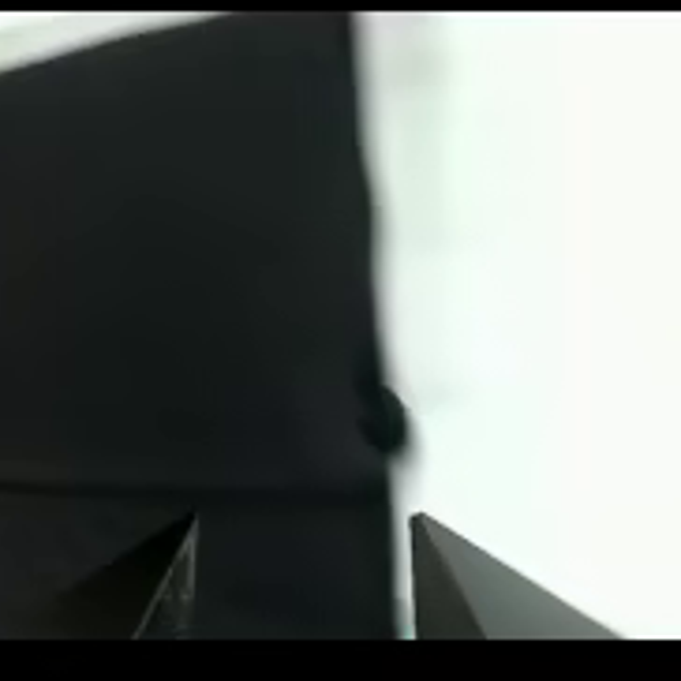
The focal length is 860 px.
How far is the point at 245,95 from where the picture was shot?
25.5 centimetres

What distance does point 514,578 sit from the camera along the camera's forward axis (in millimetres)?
156

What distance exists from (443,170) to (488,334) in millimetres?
50

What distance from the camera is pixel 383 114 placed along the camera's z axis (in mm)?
243

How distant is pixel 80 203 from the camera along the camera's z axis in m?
0.28

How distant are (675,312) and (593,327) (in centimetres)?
2.1

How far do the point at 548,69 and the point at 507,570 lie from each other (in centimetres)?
13.0

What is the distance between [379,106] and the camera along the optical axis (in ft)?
0.80

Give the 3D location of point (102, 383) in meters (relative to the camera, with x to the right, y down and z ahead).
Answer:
(-0.082, 0.015, 0.291)

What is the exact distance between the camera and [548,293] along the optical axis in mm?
244

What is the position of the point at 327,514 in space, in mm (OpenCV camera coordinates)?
(-4, 58, 284)

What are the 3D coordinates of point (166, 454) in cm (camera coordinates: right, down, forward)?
(-6.0, 3.9, 29.3)

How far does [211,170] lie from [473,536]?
0.14m

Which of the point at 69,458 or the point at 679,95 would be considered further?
the point at 69,458

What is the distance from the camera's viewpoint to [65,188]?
0.28 metres

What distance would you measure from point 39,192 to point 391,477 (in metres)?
0.15

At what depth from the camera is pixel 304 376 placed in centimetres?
27.5

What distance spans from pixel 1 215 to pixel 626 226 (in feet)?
0.66

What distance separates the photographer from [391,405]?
0.27m
